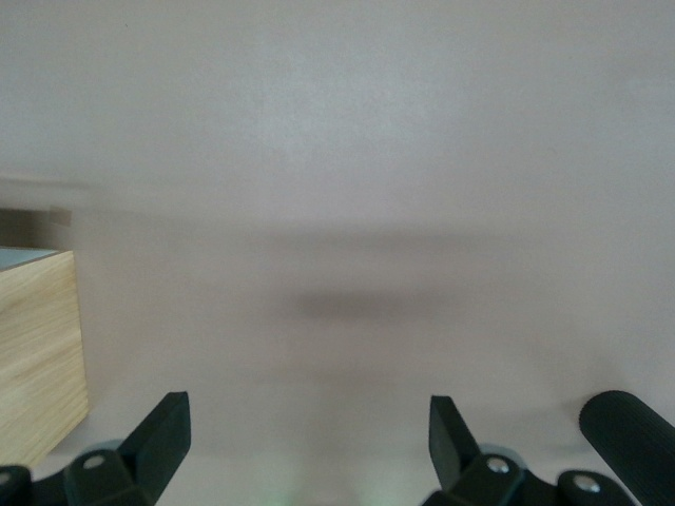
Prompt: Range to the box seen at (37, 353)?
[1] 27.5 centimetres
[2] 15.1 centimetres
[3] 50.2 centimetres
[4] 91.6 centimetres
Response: [3] 50.2 centimetres

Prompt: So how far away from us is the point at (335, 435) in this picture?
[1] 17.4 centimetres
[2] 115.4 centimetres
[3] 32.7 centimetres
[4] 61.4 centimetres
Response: [4] 61.4 centimetres

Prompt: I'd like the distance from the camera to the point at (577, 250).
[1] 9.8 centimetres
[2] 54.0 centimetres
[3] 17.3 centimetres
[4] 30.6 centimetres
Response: [2] 54.0 centimetres

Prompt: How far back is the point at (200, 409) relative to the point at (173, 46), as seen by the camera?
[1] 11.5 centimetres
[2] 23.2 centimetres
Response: [1] 11.5 centimetres

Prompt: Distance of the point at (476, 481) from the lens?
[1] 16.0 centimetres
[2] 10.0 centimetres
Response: [2] 10.0 centimetres

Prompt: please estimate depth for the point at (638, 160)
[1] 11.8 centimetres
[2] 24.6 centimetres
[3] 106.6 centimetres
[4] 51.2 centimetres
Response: [4] 51.2 centimetres

